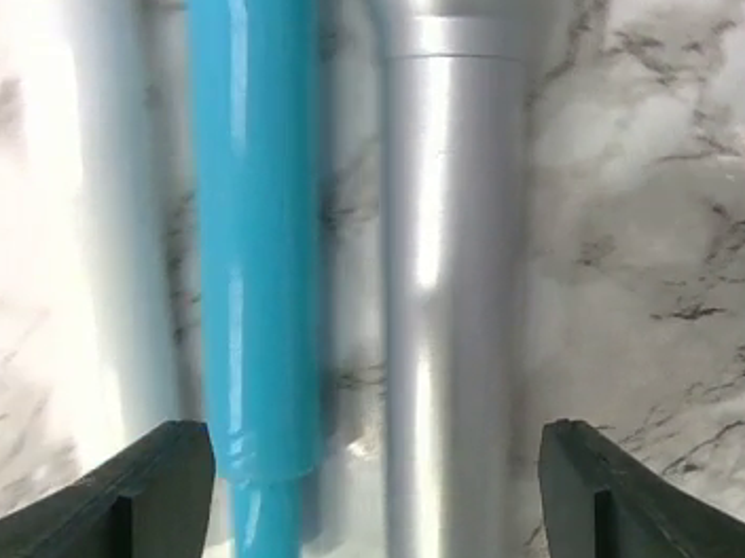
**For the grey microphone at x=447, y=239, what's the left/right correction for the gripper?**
Approximately 1.5 cm to the right.

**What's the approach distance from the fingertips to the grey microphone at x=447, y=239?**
The grey microphone at x=447, y=239: 6.2 cm.

